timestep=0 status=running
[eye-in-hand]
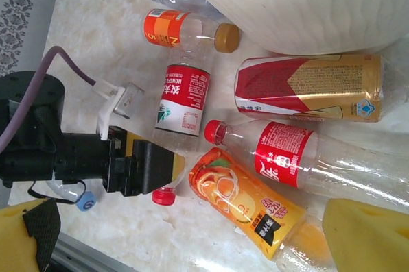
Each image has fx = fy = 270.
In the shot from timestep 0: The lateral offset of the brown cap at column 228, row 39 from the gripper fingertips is 5.3 cm right.
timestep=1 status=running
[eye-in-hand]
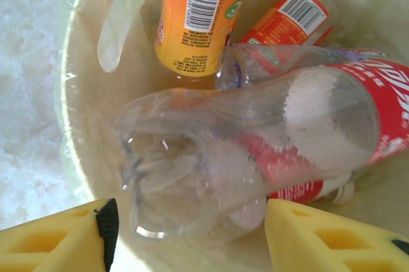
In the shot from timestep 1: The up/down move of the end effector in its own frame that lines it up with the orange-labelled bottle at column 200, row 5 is 5.9 cm up.
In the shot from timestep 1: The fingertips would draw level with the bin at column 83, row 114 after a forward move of 6.4 cm.
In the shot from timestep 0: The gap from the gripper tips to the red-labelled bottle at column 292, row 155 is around 19.3 cm.
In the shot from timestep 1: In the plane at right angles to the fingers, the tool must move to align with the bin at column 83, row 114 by 5.9 cm left and 0.6 cm up.
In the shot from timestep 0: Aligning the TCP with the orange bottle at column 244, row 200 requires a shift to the right.
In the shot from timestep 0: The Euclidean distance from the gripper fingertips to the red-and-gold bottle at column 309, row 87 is 21.2 cm.
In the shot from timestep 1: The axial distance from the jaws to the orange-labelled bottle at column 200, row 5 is 10.9 cm.
